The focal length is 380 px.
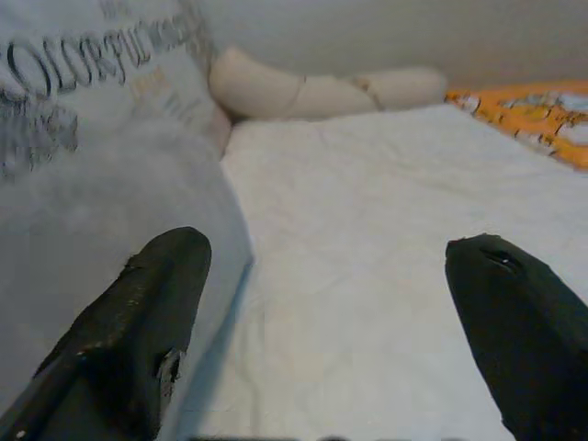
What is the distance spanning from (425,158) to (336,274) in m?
0.452

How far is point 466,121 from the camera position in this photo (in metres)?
0.998

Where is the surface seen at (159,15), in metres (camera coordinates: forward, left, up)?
(0.804, 0.291, 0.448)

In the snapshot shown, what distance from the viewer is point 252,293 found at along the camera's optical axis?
0.485 metres

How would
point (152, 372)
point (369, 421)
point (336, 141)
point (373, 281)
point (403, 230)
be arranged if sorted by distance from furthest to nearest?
point (336, 141) > point (403, 230) > point (373, 281) > point (369, 421) > point (152, 372)

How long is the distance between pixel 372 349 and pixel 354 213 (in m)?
0.296

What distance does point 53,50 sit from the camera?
44.3cm

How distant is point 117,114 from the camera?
0.543 meters

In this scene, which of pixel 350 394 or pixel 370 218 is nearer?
pixel 350 394

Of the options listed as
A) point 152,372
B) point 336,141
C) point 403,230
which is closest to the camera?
point 152,372

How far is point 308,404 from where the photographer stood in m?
0.347

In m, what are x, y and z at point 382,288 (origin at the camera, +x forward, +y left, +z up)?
(0.479, -0.110, -0.081)

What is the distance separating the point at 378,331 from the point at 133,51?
595 mm

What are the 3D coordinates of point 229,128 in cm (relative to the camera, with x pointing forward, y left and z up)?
(107.5, 18.8, 27.3)

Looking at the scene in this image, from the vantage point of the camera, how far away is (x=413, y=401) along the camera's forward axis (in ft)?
1.118

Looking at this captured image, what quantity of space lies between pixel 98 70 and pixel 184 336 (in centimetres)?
56.0

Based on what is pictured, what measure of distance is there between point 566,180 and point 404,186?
297mm

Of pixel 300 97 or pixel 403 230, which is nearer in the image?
pixel 403 230

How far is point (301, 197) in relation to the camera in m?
0.714

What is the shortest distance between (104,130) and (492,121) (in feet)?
3.016

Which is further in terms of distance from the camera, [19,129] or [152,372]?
[19,129]

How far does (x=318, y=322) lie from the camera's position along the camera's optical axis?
434 mm

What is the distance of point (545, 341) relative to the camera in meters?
0.065
